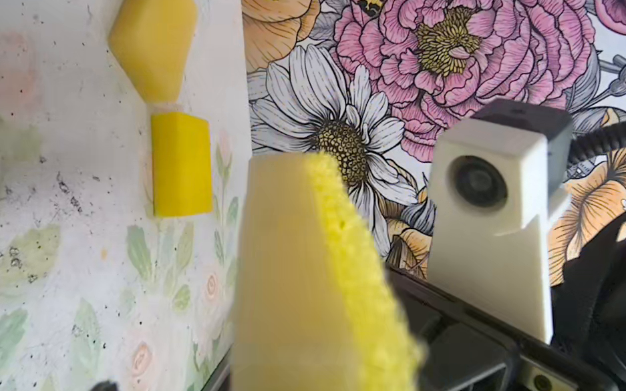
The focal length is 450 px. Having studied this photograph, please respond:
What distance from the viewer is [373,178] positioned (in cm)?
74.0

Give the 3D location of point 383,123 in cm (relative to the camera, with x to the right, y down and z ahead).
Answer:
(10.7, -11.1, 72.6)

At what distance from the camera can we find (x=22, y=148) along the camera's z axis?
0.232 m

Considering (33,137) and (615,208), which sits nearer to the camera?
(33,137)

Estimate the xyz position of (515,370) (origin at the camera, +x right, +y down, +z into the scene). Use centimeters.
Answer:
(7.3, 5.9, 18.1)

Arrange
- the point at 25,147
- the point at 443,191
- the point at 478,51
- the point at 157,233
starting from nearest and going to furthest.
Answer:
the point at 443,191, the point at 25,147, the point at 157,233, the point at 478,51

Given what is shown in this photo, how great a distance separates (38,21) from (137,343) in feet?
0.751

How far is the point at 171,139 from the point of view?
1.232 feet

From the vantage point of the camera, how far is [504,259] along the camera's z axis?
0.184 m

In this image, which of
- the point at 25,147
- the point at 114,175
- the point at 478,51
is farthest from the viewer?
the point at 478,51

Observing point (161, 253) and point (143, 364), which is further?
point (161, 253)

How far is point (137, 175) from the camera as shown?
34.8 cm

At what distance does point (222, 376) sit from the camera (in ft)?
1.679

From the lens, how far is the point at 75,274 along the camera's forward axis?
0.275 m

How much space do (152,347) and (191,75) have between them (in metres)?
0.254

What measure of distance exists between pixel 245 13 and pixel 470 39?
35.6 centimetres

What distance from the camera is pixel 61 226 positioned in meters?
0.262

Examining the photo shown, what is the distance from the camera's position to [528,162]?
15.5 cm

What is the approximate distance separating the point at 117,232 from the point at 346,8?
0.530m

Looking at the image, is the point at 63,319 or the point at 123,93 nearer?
the point at 63,319

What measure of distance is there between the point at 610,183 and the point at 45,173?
72.8 centimetres

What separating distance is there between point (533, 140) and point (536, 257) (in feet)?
0.139

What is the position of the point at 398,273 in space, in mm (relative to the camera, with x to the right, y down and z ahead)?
(38, 33, 221)
